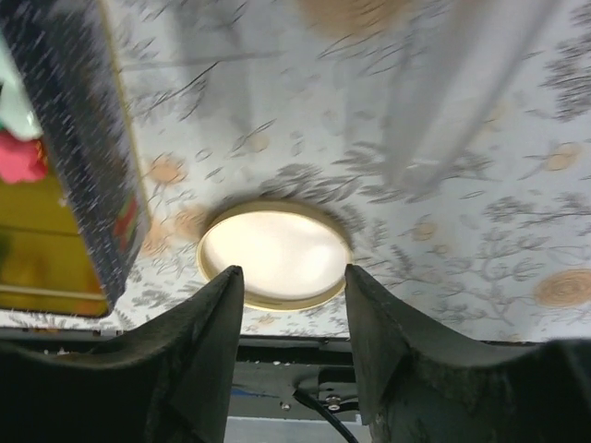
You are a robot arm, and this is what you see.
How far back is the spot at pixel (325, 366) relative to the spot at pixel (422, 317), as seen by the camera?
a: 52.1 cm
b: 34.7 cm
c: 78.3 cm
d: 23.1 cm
d
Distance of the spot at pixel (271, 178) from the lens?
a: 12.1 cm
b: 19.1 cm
b
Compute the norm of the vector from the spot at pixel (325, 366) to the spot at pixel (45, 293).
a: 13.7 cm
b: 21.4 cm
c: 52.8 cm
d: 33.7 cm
b
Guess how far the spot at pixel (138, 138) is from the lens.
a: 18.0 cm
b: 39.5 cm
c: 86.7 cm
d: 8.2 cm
a
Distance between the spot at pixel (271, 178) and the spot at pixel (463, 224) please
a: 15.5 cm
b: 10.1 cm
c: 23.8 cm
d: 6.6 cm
b
